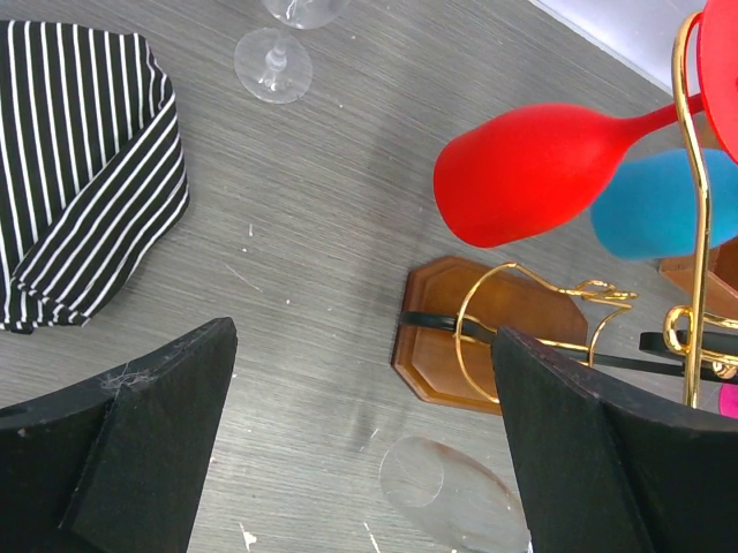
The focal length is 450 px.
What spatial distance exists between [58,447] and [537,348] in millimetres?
104

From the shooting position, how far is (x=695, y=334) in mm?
160

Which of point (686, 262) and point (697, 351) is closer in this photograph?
point (697, 351)

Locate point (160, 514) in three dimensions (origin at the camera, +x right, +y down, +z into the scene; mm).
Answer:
(-45, 51, 96)

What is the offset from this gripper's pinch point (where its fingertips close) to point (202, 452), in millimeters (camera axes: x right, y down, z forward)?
(-42, 29, -30)

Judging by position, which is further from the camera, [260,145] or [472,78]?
[472,78]

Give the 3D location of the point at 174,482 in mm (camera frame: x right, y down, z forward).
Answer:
(-45, 47, 103)

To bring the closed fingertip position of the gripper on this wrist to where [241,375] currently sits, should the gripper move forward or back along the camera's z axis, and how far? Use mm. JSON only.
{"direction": "forward", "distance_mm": 210}

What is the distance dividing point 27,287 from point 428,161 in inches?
13.41

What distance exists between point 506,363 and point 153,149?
29.8 centimetres

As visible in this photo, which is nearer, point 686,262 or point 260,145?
point 260,145

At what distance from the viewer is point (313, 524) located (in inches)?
14.50

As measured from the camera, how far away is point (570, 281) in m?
0.491

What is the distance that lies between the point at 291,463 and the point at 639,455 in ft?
1.108

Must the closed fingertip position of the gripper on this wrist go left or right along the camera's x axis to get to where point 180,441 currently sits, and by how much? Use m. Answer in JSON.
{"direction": "left", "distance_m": 0.042}

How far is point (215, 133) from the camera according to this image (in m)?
0.371

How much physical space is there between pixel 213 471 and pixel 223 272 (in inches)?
6.11

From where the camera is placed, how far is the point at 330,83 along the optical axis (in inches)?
16.24

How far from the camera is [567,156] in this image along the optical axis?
9.00 inches

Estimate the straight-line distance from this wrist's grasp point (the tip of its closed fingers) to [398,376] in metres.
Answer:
0.269

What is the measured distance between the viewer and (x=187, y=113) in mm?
365

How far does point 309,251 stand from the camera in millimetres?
390

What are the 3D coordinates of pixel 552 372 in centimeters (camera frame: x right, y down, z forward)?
(4.2, 2.1, 10.3)

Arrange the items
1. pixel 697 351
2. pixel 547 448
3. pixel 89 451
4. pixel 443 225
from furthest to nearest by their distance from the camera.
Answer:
pixel 443 225
pixel 697 351
pixel 547 448
pixel 89 451

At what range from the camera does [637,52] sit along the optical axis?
562 mm

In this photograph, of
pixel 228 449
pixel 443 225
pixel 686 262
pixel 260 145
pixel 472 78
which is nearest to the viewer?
pixel 228 449

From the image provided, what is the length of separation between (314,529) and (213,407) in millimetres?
294
